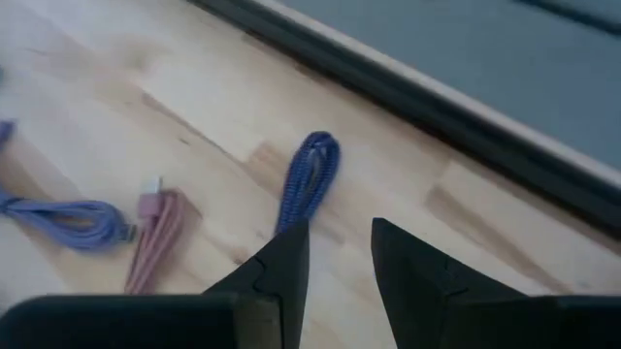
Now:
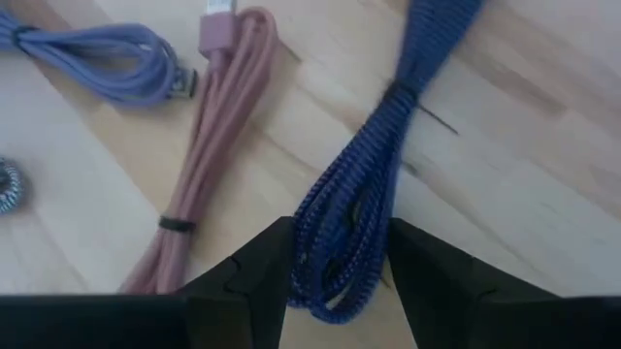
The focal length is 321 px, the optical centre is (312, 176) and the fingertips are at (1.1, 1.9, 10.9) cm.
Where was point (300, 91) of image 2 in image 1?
[201, 236]
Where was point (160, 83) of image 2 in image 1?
[111, 236]
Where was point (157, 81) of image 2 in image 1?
[109, 235]
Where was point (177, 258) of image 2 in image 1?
out of view
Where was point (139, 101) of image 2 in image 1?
[96, 248]
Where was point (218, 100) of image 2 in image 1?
[149, 244]
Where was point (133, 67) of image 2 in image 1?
[93, 226]
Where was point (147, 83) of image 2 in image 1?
[103, 237]
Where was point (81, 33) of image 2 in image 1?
[58, 205]
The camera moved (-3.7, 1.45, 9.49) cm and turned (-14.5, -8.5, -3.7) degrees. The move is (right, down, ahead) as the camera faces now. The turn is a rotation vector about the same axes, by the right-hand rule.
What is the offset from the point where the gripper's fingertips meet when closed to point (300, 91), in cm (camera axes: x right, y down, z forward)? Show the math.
Match in image 1: (201, 236)
Lens distortion: small
Without the rotation = (201, 236) rotated by (14.5, 8.5, 3.7) degrees = (252, 148)
Disparity in y = 148 - 91 = 57 px
Pixels from centre = 148 - 176 = -28 px
Depth = (focal length * move down - pixels from centre * move ahead) / disparity = (321 * 1.45 - (-28) * 9.49) / 57 = (465.45 - (-265.72)) / 57 = 731.17 / 57 = 12.8 cm
Right of the camera = (x - centre x) * depth / focal length = (300 - 312) * 12.8 / 321 = -0.5 cm
Down from the camera = (y - centre y) * depth / focal length = (91 - 176) * 12.8 / 321 = -3.4 cm
From the fingertips = (right, down, depth) - fingertips = (-0.5, -3.4, 12.8) - (1.1, 1.9, 10.9) = (-1.6, -5.3, 1.9) cm
Would the fingertips close on that exact spot? no
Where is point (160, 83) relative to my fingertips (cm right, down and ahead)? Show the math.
Match in image 1: (111, 236)
Lens distortion: small
Without the rotation = (111, 236) rotated by (14.5, 8.5, 3.7) degrees = (173, 142)
Disparity in y = 142 - 83 = 59 px
Pixels from centre = 142 - 176 = -34 px
Depth = (focal length * move down - pixels from centre * move ahead) / disparity = (321 * 1.45 - (-34) * 9.49) / 59 = (465.45 - (-322.66)) / 59 = 788.11 / 59 = 13.4 cm
Right of the camera = (x - centre x) * depth / focal length = (160 - 312) * 13.4 / 321 = -6.3 cm
Down from the camera = (y - centre y) * depth / focal length = (83 - 176) * 13.4 / 321 = -3.9 cm
From the fingertips = (right, down, depth) - fingertips = (-6.3, -3.9, 13.4) - (1.1, 1.9, 10.9) = (-7.4, -5.8, 2.5) cm
Would the fingertips close on that exact spot? no
